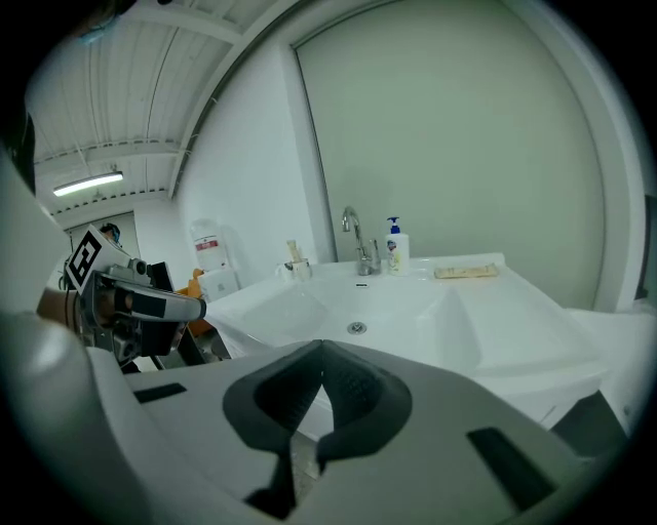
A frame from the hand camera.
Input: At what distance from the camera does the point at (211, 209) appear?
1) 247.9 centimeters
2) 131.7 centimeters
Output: 2) 131.7 centimeters
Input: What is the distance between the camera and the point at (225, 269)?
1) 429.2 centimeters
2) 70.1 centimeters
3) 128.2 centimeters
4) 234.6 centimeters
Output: 3) 128.2 centimeters
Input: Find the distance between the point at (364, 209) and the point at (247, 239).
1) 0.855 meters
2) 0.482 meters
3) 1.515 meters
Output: 1) 0.855 meters
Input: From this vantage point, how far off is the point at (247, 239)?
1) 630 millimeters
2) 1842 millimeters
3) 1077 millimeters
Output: 3) 1077 millimeters
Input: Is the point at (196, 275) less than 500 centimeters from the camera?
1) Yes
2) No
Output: 1) Yes
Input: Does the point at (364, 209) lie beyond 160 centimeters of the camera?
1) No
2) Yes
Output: 1) No
